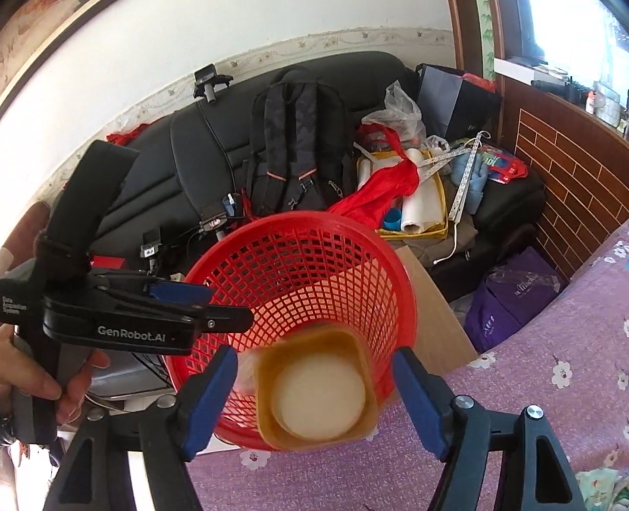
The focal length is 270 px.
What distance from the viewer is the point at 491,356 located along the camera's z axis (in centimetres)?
16.5

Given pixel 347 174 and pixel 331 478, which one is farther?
pixel 347 174

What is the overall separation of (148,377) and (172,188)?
69.3 centimetres

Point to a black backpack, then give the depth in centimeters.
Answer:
[295, 145], 69.5 centimeters

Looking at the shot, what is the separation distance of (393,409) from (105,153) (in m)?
0.234

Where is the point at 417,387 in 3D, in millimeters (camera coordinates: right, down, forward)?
(37, 46, 81)

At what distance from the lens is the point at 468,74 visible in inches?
29.11

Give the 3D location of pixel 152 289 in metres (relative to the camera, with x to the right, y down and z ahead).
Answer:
(-0.133, 0.026, 0.187)

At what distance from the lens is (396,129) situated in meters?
0.784

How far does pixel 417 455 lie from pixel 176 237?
1.008 m

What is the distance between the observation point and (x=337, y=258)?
269mm

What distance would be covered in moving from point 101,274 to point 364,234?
213 mm

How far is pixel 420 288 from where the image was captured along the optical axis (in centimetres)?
37.5

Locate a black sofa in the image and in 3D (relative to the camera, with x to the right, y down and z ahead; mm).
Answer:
[187, 145], at (-467, -417, 848)

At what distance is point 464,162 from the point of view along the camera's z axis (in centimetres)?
71.3

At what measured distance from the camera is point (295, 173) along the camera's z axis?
2.351ft

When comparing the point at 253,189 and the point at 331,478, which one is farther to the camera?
the point at 253,189

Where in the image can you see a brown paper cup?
(317, 391)

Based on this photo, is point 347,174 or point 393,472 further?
point 347,174

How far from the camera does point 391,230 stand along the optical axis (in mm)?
636
